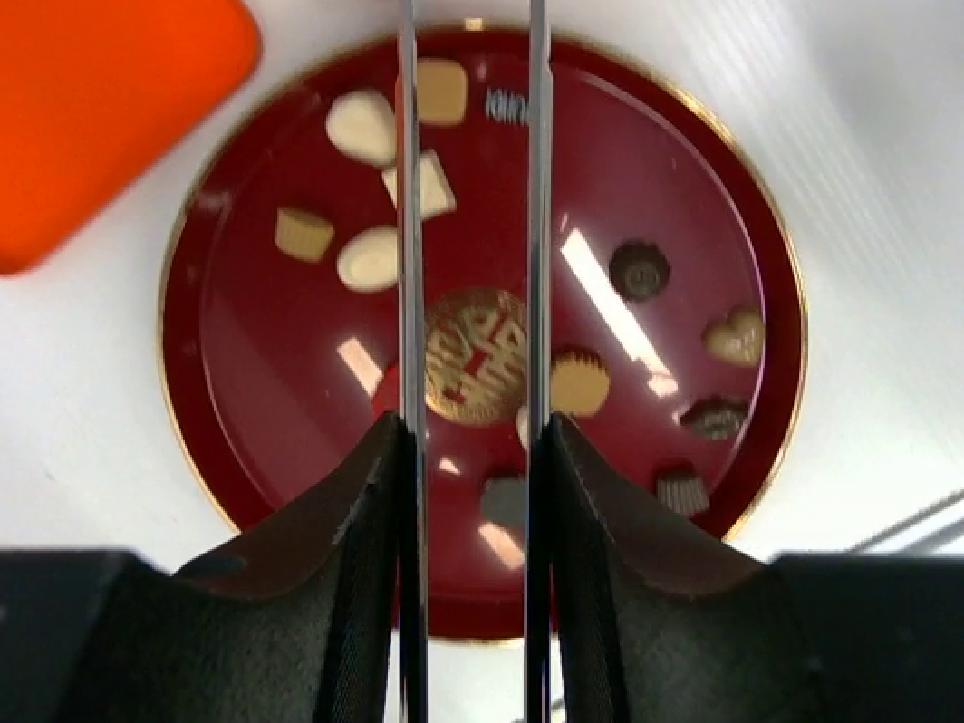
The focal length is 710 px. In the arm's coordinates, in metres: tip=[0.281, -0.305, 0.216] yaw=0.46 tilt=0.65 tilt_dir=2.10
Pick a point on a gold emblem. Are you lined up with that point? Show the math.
Gold emblem: pixel (475, 328)
Spot straight below the gripper: (501, 285)
Gap right in the image ≈ -0.013 m
Gap up in the image ≈ -0.022 m
Image right, in the arm's axes = (cos(yaw), sin(yaw)) = (cos(0.46), sin(0.46)) = (0.896, 0.444)
Image up, in the arm's axes = (-sin(yaw), cos(yaw)) = (-0.444, 0.896)
Move = gap right × image right + gap up × image up = -0.013 × (0.896, 0.444) + (-0.022) × (-0.444, 0.896) = (-0.002, -0.025) m
New position = tip + move = (0.281, -0.305) + (-0.002, -0.025) = (0.279, -0.330) m
Length of the move = √((-0.002)² + (-0.025)²) = 0.025 m
Lined up (within 0.02 m)? 0.025 ≥ 0.02, so no
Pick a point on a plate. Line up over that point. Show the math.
Plate: pixel (680, 328)
Spot straight below the gripper: (501, 285)
Gap right in the image ≈ 0.086 m
Gap up in the image ≈ -0.020 m
Image right, in the arm's axes = (cos(yaw), sin(yaw)) = (cos(0.46), sin(0.46)) = (0.896, 0.444)
Image up, in the arm's axes = (-sin(yaw), cos(yaw)) = (-0.444, 0.896)
Move = gap right × image right + gap up × image up = 0.086 × (0.896, 0.444) + (-0.020) × (-0.444, 0.896) = (0.086, 0.020) m
New position = tip + move = (0.281, -0.305) + (0.086, 0.020) = (0.367, -0.285) m
Length of the move = √(0.086² + 0.020²) = 0.088 m
Lined up to begin with (within 0.02 m)? 0.088 ≥ 0.02, so no
